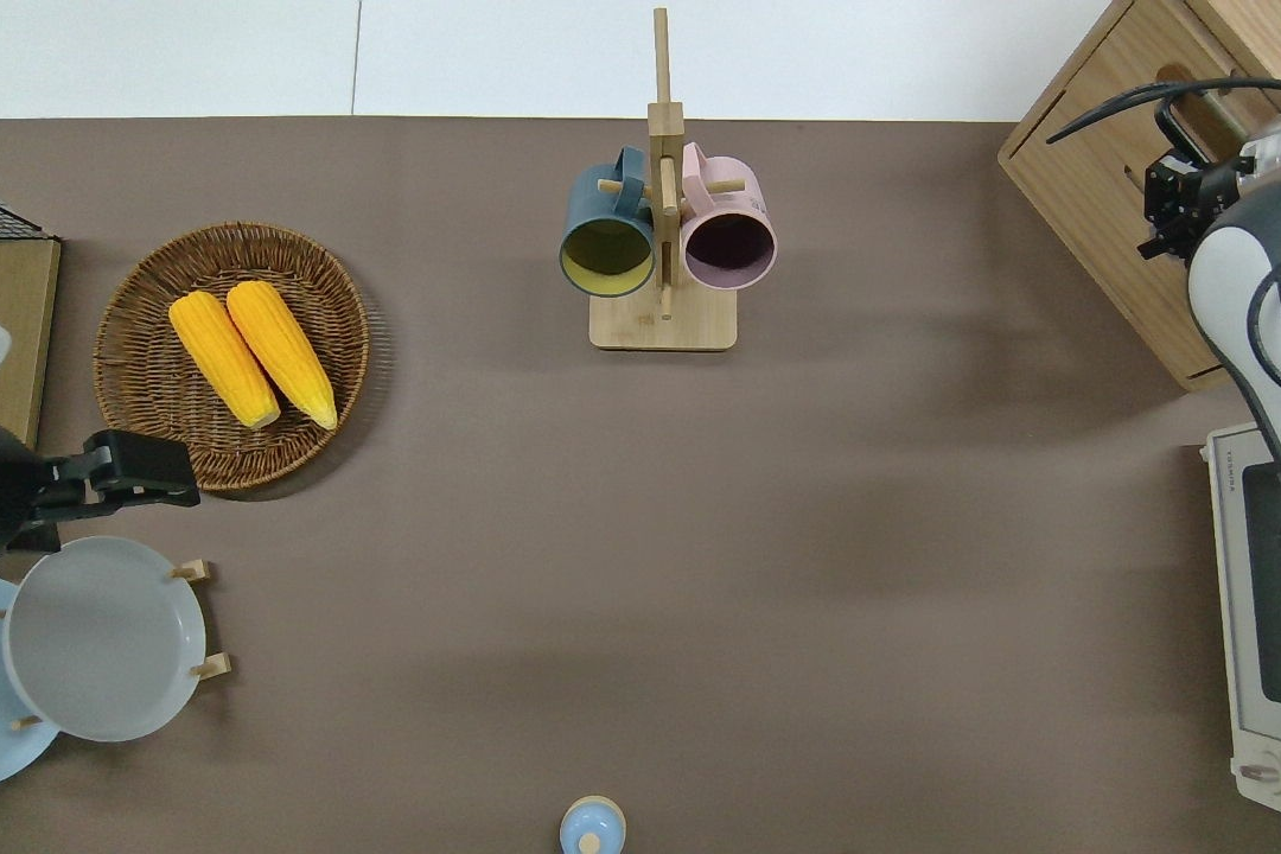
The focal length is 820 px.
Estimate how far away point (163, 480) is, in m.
0.453
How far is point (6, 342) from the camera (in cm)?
35.7
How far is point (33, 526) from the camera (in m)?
0.429
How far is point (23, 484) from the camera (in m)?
0.398
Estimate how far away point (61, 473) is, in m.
0.426
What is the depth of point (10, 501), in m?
0.391
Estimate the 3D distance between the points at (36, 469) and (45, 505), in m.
0.033
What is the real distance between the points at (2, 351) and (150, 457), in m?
0.103
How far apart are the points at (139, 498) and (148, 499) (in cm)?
0.5
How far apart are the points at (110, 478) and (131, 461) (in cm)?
1.4
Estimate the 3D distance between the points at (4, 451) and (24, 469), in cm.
1.2
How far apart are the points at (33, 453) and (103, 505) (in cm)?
5.1
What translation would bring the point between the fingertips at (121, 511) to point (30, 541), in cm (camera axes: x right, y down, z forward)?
-3.7, 1.5, -2.5
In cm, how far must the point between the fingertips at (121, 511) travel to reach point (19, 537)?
5.1
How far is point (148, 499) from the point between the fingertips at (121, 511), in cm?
6.9
